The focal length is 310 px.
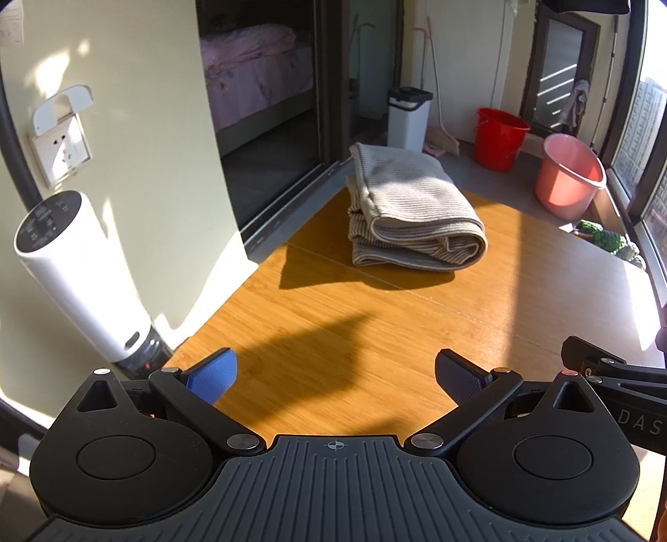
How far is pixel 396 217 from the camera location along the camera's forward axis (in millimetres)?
323

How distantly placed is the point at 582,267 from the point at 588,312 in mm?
94

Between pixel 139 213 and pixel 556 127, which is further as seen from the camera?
pixel 556 127

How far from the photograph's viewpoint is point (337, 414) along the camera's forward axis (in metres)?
0.254

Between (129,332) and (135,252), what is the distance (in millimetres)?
284

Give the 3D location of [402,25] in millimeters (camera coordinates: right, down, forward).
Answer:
(392, -1593, 1464)

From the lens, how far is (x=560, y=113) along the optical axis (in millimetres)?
1433

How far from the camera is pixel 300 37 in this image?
150.9cm

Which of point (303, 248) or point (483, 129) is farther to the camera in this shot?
point (483, 129)

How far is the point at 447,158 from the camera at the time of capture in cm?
167.4

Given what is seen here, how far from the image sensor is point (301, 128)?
1.841m

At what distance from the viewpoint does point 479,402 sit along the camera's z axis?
7.6cm

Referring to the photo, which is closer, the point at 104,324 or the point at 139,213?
the point at 104,324

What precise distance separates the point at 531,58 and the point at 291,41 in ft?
4.896

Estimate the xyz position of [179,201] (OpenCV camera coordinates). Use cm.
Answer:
(-36.5, -16.9, 62.5)

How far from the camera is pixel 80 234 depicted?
227mm

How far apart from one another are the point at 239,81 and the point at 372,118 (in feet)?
3.019

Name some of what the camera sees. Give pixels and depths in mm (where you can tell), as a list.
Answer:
- grey-and-beige striped garment [413,209]: 341 mm
- white cylindrical appliance [79,275]: 238 mm
- wooden table [334,334]: 310 mm
- wall socket [63,150]
